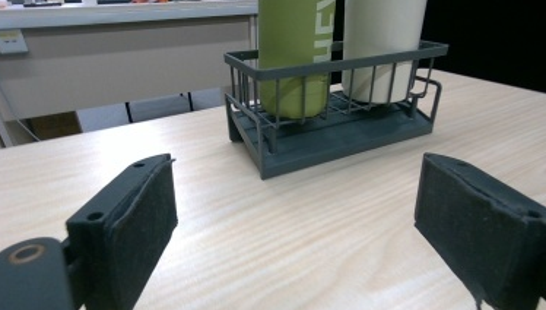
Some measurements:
Q1. Estimate depth: point (x=35, y=75). In feet, please. Roughly is fine. Leave out the unit.
A1. 4

Q2. how far is it point (x=3, y=145) to point (x=231, y=203)
In feet, please. Roughly is fine. Leave out the unit.
A2. 5

Q3. At what distance from the camera does point (x=91, y=125) appear in feet? Roughly is fine. Leave out the unit.
A3. 7

Q4. Calculate the distance from point (x=383, y=155) to point (x=35, y=75). In feet, please. Roughly is fine. Leave out the unit.
A4. 5

Q5. What's the distance from my viewpoint to point (x=62, y=81) in feet? Roughly is fine. Leave out the unit.
A5. 4

Q6. Verify: point (x=231, y=203) has smaller depth from the camera than point (x=393, y=285). Write 1 for yes and 0 for no.
A6. 0

Q7. Who's farther from the camera here, point (x=383, y=155) or point (x=3, y=145)?
A7. point (x=3, y=145)

Q8. how far apart point (x=393, y=285) and point (x=91, y=125)
In feet, please. Roughly is fine. Leave out the unit.
A8. 8

